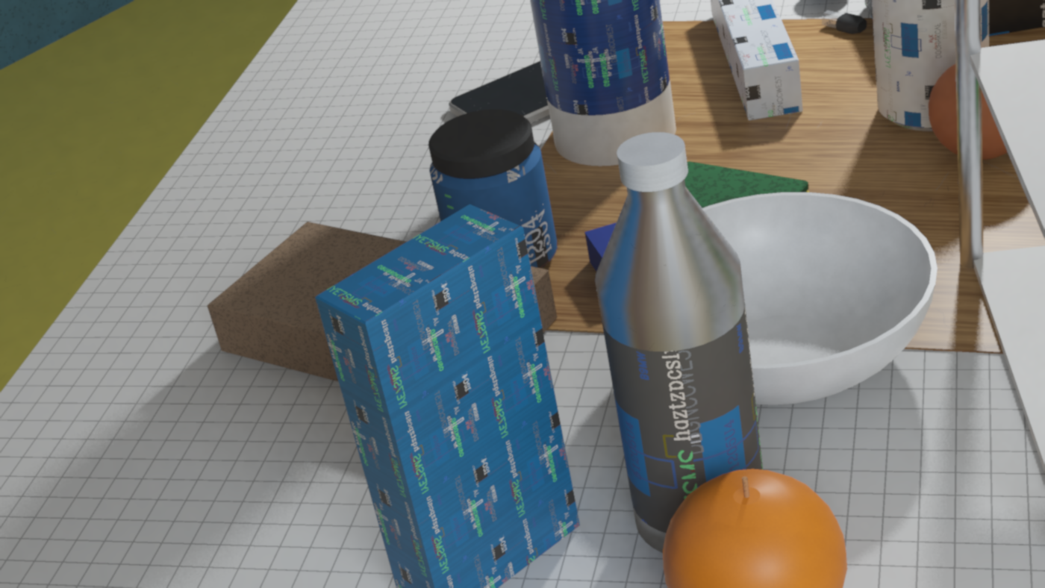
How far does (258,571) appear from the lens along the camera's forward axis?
864 mm

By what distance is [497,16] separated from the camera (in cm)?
140.7

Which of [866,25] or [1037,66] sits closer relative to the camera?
[1037,66]

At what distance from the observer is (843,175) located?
3.593 ft

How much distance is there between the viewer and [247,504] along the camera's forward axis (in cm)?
91.2

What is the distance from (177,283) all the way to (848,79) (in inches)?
19.76

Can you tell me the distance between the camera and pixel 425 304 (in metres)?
0.73

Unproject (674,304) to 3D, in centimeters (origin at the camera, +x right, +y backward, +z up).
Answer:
(6.8, -73.6, -0.4)

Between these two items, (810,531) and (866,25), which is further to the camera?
(866,25)

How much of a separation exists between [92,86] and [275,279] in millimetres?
2391

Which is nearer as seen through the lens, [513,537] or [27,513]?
[513,537]

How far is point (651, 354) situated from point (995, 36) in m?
0.60

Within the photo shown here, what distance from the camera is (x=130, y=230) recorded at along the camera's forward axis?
3.927 feet

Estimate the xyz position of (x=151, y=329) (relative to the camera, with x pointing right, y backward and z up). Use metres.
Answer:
(-0.242, -1.080, -0.023)

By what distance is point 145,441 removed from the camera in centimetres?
97.7

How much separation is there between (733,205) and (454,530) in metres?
0.30

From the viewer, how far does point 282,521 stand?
0.90m
